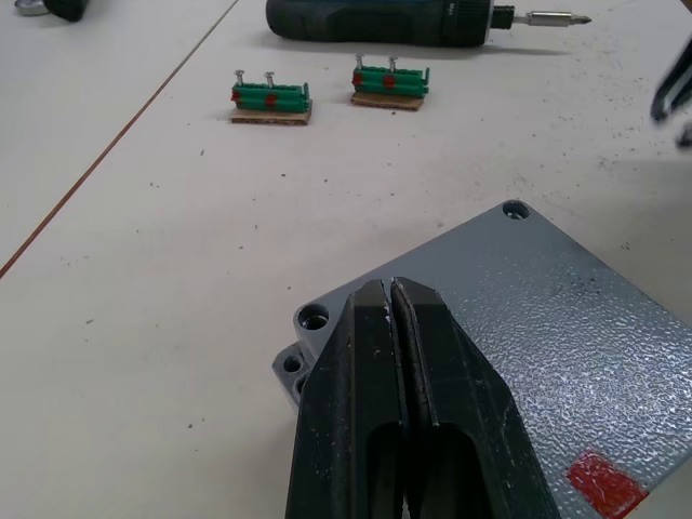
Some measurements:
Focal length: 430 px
Q: please estimate depth for the grey lid at (542, 325)
Give it in cm. Round it. Just the number.
A: 10
Q: What is the distance between the camera and point (342, 129)? Give it in cm. Round it. Just the number.
A: 25
Q: Which is nearer in depth, point (612, 346) or point (198, 145)?
A: point (612, 346)
Q: If I'm looking through this camera, how far away is point (97, 271)? Give it in cm. Round it. Just the number.
A: 19
Q: Does point (404, 371) appear closer to the camera than point (344, 97) in this picture? True or false?
A: True
Q: Estimate how far from the lens point (557, 114) is. Give it in cm. Round it. Just the number.
A: 25
Q: how far apart the grey lid at (542, 325) and point (198, 145)
Give it in cm. Round it. Just the number.
A: 21
